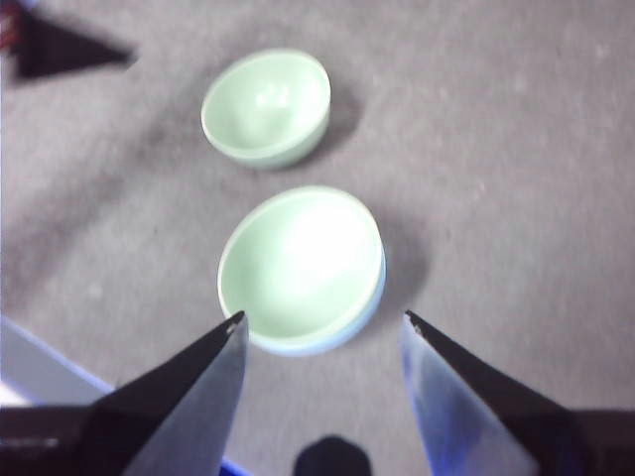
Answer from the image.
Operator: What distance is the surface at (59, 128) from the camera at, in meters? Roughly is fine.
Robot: 0.59 m
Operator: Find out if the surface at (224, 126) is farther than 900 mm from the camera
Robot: no
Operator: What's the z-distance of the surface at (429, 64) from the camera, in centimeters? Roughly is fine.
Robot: 50 cm
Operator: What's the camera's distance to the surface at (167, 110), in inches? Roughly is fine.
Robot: 22 in
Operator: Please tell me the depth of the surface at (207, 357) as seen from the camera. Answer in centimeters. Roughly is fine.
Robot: 10 cm
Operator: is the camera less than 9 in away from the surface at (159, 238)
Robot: no
